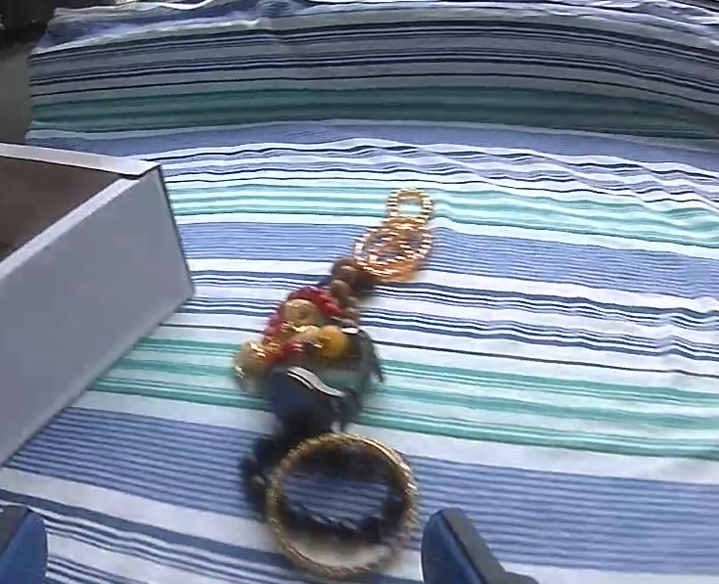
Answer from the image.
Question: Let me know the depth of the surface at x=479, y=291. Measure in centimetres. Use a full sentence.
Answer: The distance between the lens and the surface at x=479, y=291 is 38.5 centimeters.

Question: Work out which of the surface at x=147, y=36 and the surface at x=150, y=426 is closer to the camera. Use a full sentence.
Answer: Of the surface at x=147, y=36 and the surface at x=150, y=426, the shallower in depth is the surface at x=150, y=426.

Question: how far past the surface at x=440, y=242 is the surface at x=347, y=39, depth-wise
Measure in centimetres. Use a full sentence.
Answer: Relative to the camera, the surface at x=347, y=39 is deeper than the surface at x=440, y=242 by 18.1 centimeters.

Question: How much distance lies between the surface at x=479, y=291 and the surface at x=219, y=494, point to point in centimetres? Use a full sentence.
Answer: The surface at x=479, y=291 and the surface at x=219, y=494 sit about 20.9 centimeters from each other.

